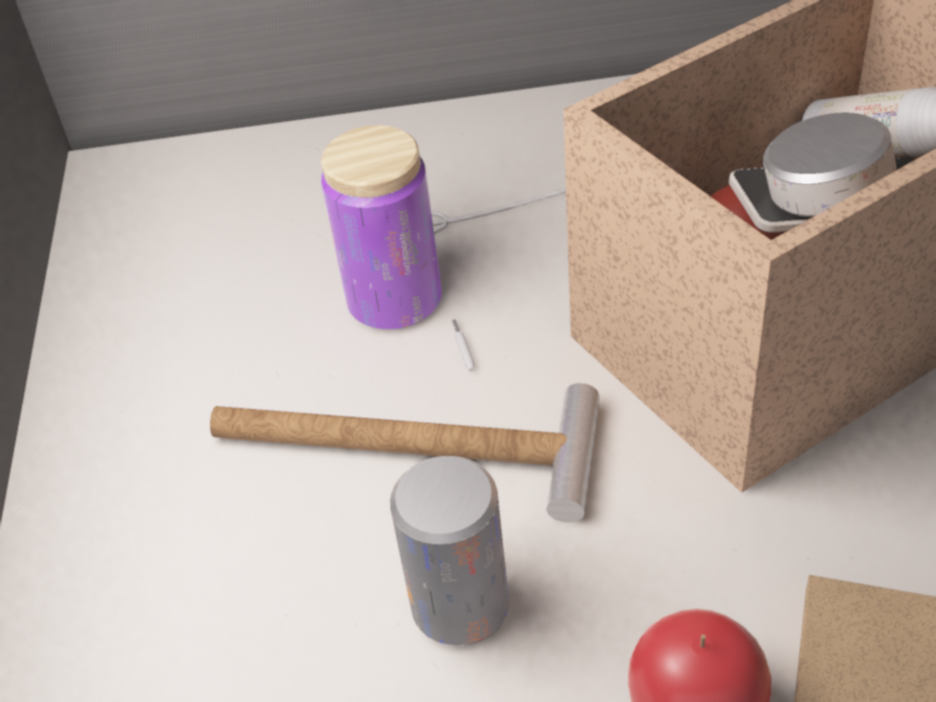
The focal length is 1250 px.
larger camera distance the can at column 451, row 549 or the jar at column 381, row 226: jar
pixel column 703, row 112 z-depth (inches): 36.2
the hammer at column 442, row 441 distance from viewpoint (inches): 35.9
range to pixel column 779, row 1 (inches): 48.7
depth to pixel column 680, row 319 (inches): 33.4
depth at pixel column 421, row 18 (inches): 47.3
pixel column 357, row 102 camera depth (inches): 49.7
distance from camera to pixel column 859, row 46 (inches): 38.7
